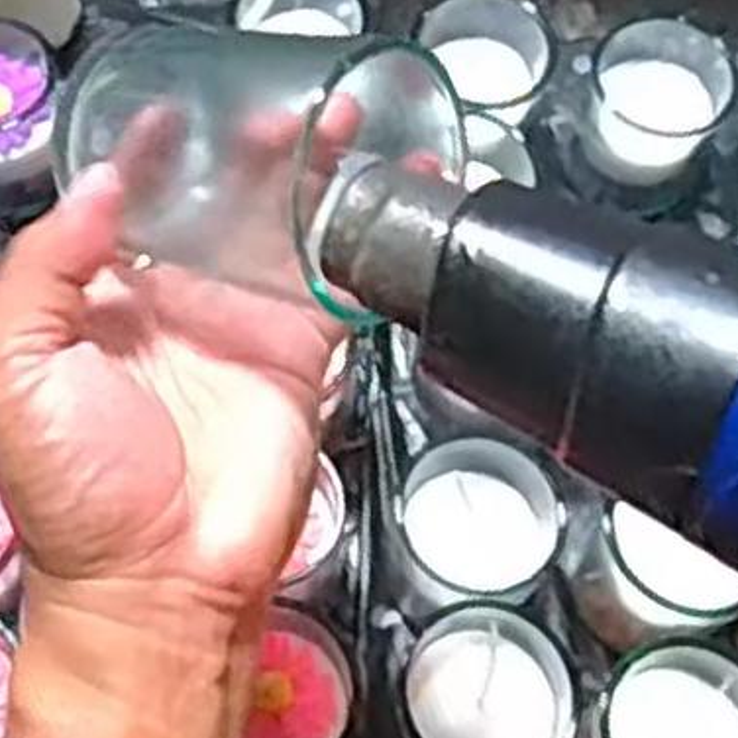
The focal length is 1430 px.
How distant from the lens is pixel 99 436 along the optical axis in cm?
35.0

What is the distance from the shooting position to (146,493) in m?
0.355

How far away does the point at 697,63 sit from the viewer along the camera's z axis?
0.740 metres

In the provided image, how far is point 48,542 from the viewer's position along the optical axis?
0.350 meters

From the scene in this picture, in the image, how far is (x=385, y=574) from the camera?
0.694 m

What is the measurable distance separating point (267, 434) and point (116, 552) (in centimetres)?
5.1

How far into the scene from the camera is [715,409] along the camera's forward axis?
0.307 meters

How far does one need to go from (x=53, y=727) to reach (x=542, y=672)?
0.305 meters

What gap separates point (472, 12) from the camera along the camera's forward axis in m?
0.715

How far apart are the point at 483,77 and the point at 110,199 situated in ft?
1.321

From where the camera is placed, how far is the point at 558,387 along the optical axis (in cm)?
32.4

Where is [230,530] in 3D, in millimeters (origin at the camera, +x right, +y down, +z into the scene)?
(-35, 41, 366)

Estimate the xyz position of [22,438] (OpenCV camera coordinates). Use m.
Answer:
(-0.085, 0.017, 0.347)

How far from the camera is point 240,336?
1.299ft

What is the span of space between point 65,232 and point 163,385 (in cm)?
5.5

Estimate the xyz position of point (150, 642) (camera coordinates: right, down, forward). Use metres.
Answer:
(-0.054, 0.067, 0.356)
